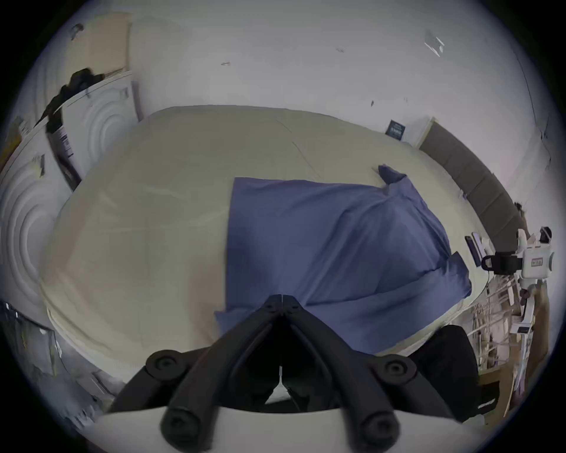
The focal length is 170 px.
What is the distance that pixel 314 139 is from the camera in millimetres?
545

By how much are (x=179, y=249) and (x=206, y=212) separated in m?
0.08

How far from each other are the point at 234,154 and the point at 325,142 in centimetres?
34.2

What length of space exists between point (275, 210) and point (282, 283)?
12.8 cm

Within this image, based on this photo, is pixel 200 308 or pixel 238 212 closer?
pixel 200 308

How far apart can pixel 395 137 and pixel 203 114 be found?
1.38 m

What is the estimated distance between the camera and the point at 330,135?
61.6 cm

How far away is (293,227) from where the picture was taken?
0.28m

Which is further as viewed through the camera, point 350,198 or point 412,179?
point 412,179

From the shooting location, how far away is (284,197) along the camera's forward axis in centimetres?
31.4

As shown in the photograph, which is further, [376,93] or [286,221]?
[376,93]

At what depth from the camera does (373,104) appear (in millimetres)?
847

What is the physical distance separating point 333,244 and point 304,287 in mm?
92

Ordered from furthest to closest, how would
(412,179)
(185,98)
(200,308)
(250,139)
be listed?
(185,98), (412,179), (250,139), (200,308)

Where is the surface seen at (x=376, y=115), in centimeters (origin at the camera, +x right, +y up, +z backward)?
(67.7, 81.2, -91.6)

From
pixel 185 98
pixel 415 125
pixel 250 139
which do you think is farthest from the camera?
pixel 415 125

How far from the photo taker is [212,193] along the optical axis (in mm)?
305

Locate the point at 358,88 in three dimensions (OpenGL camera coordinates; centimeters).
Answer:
(49.1, 90.6, -76.2)

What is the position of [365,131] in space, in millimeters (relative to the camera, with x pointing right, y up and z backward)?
(514, 603, -859)

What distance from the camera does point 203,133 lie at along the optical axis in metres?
0.46

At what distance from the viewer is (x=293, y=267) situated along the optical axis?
23.9 centimetres

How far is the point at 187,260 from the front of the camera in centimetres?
22.5

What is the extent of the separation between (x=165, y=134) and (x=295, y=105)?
79.0 cm
